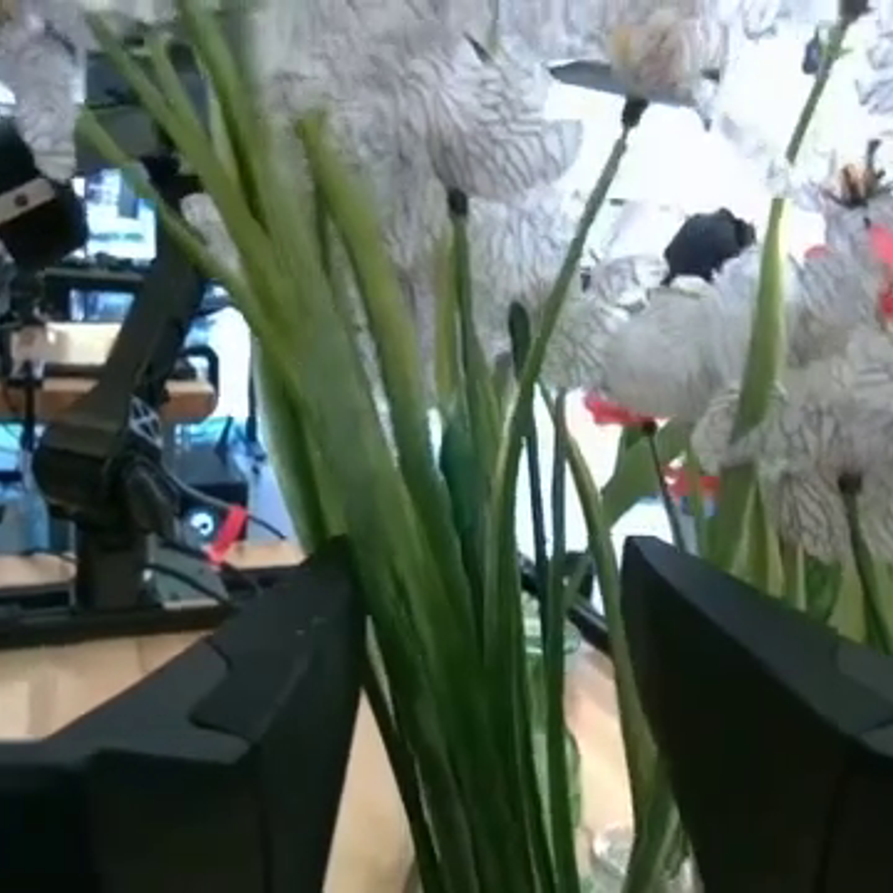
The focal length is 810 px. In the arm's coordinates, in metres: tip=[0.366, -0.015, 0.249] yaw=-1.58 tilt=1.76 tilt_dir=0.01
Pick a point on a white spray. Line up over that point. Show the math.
White spray: at (467, 373)
Going straight down, the gripper lands at: (515, 576)
Gap right in the picture: about -0.009 m
Gap up in the picture: about 0.002 m
Picture right, in the arm's axes = (cos(yaw), sin(yaw)) = (cos(-1.58), sin(-1.58)) = (-0.009, -1.000)
Picture up, in the arm's axes = (-sin(yaw), cos(yaw)) = (1.000, -0.009)
Move = gap right * picture right + gap up * picture up = -0.009 * (-0.009, -1.000) + 0.002 * (1.000, -0.009) = (0.002, 0.009) m
Goal = tip + move = (0.366, -0.015) + (0.002, 0.009) = (0.368, -0.006) m
Distance to move = sqrt(0.002^2 + 0.009^2) = 0.009 m
Lined up before the move (within 0.02 m)? 0.009 < 0.02, so yes
